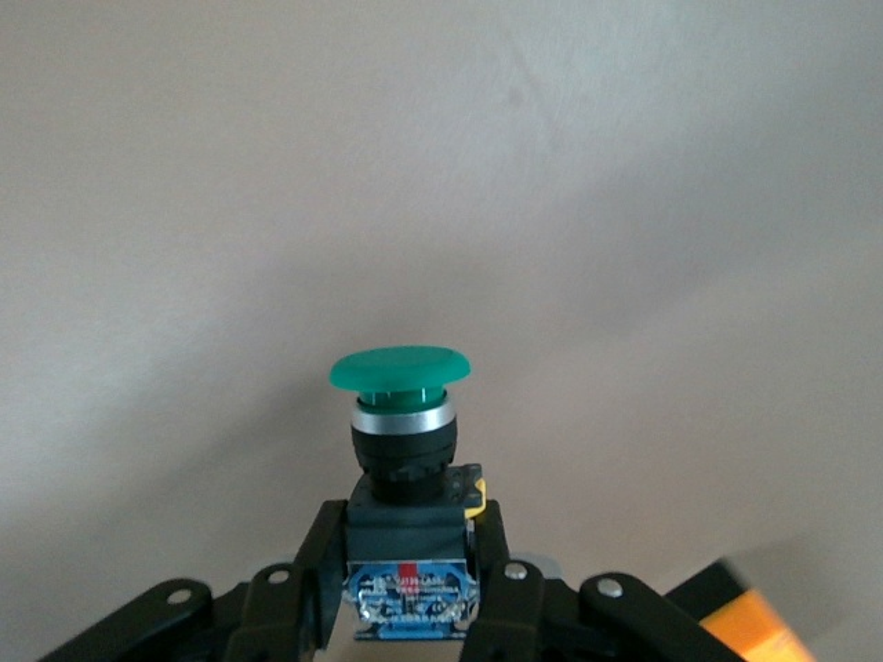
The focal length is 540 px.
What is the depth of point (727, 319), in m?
0.308
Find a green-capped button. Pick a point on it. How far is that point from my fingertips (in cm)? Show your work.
Where the fingertips would meet: pixel (409, 527), depth ~ 16.4 cm
Green-capped button: pixel (403, 378), depth ~ 13.4 cm
Forward = object depth - fingertip depth = 13.4 - 16.4 = -3.0 cm
Right of the fingertips ~ 0.1 cm
Down from the fingertips ~ -4.8 cm
Distance = sqrt(forward**2 + right**2 + down**2) = sqrt((-3.0)**2 + 0.1**2 + (-4.8)**2) = 5.7 cm
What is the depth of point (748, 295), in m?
0.305
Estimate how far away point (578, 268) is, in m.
0.300
